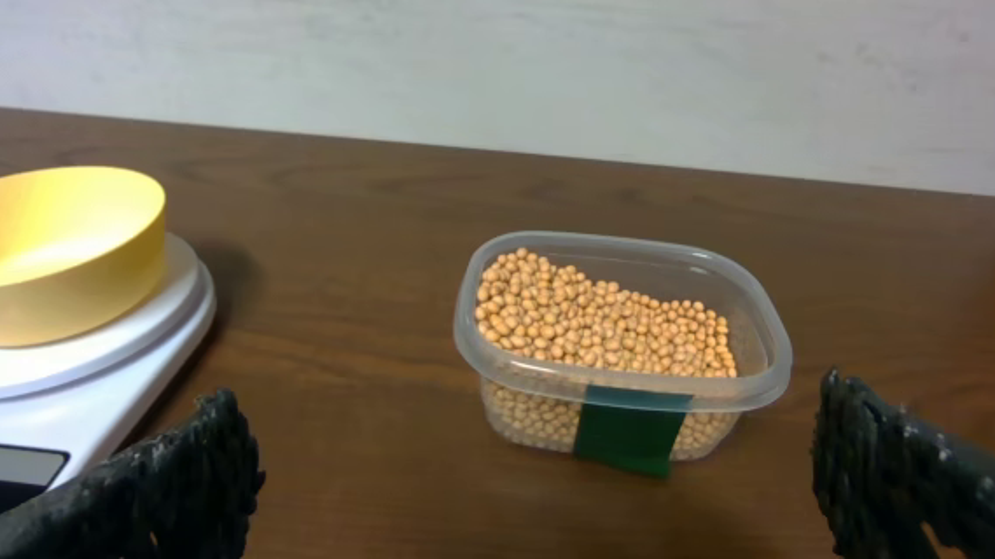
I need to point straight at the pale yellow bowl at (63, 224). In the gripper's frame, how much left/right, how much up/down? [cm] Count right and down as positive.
-26.6, 5.5
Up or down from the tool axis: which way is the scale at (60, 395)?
down
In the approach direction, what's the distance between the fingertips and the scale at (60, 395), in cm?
13.9
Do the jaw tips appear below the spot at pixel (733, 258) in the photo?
yes
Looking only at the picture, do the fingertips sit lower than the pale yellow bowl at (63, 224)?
yes
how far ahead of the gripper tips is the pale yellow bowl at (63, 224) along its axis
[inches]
8.9
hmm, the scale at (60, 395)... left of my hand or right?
left
